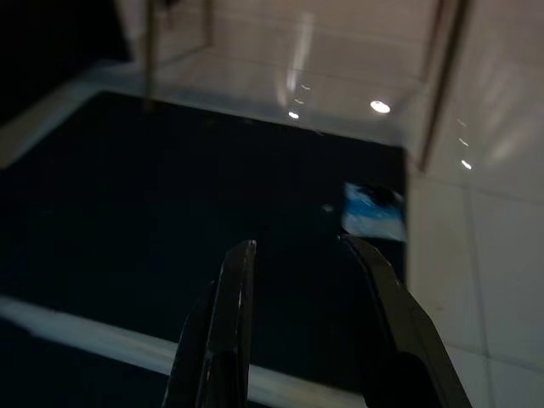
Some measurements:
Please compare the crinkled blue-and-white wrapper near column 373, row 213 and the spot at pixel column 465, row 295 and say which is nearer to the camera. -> The spot at pixel column 465, row 295.
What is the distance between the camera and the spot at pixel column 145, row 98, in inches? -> 48.2 in.
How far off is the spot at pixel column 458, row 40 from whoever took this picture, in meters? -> 0.865 m.
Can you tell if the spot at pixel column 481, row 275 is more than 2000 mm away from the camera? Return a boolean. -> False
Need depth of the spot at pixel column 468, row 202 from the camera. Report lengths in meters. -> 1.027 m.
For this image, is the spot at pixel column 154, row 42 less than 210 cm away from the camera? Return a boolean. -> True
